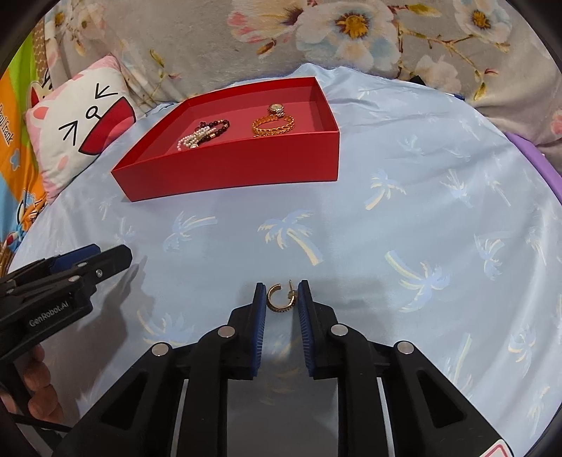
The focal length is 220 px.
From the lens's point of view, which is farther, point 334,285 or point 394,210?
point 394,210

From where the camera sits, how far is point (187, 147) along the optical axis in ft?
0.877

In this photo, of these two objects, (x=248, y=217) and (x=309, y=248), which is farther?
(x=248, y=217)

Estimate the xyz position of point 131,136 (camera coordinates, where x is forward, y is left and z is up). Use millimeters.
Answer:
(373, 346, 230)

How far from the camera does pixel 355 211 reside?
0.535 feet

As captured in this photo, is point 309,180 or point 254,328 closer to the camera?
point 254,328

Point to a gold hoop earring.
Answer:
(279,299)

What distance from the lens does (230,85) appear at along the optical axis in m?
0.436

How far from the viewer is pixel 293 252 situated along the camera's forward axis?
0.481ft

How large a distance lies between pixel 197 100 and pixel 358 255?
1.270ft

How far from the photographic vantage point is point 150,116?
41.0 cm

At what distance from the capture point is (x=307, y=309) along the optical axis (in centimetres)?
9.6

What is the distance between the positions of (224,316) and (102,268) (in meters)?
0.090

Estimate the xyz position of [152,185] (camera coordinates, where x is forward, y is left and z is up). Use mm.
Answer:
(197, 138, 54)

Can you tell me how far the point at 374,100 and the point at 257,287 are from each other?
34.5 centimetres

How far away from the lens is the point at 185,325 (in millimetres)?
120

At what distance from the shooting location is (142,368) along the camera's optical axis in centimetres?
5.3

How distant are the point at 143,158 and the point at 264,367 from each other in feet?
0.919
